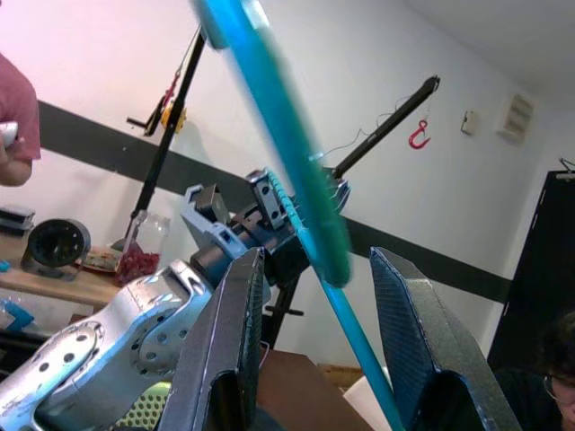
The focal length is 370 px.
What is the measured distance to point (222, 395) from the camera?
6.6 cm

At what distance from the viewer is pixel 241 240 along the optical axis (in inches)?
10.58

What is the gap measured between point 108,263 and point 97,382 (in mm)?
985

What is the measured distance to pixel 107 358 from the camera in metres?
0.220

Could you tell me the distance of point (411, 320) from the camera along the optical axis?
2.94 inches

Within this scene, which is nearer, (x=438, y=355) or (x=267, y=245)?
(x=438, y=355)

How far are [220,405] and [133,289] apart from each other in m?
0.198

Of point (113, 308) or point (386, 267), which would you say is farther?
point (113, 308)

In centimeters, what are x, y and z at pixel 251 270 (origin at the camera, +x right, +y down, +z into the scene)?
(-0.9, 1.6, 9.3)

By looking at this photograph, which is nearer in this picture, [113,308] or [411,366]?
[411,366]

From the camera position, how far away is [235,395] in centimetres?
6.7

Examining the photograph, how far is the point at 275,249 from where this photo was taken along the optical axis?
0.264 m

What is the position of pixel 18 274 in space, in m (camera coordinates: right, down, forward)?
(-0.705, 0.173, 0.956)

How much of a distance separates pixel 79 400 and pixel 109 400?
0.017m

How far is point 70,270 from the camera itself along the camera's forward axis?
996mm

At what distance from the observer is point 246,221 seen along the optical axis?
28.1 centimetres

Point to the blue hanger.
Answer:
(270, 118)

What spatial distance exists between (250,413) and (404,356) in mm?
33
